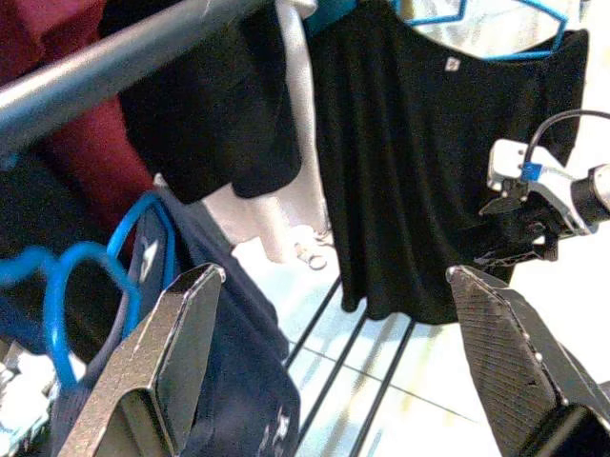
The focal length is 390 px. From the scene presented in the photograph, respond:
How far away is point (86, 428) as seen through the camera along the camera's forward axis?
61mm

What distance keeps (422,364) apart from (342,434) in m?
0.24

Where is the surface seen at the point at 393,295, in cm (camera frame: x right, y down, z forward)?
(16.8, 13.8, 79.4)

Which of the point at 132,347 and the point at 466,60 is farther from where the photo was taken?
the point at 466,60

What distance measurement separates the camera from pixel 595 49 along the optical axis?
0.56 m

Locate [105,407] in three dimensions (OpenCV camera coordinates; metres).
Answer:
(-0.034, 0.030, 0.064)

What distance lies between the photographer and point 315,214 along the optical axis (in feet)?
1.94

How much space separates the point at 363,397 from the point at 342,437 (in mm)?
96

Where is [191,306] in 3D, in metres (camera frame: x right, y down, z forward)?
(-0.026, 0.017, 0.084)

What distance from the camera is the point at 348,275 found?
77.0cm

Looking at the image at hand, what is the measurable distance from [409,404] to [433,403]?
0.168ft

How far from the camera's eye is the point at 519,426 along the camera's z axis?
0.241ft

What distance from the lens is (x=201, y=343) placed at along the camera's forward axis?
91 millimetres

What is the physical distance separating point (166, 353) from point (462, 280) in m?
0.07

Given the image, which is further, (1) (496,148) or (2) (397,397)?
(2) (397,397)

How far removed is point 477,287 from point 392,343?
91.2 cm

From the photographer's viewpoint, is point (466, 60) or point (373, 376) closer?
point (466, 60)

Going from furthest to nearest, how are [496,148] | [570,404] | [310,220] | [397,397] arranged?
1. [397,397]
2. [310,220]
3. [496,148]
4. [570,404]

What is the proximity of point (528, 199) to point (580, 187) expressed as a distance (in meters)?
0.06

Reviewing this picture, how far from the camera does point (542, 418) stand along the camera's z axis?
68mm

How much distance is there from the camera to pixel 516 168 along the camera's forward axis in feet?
1.37

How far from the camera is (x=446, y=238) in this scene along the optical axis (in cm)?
63.1

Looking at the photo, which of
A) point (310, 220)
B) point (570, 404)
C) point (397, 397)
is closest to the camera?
point (570, 404)
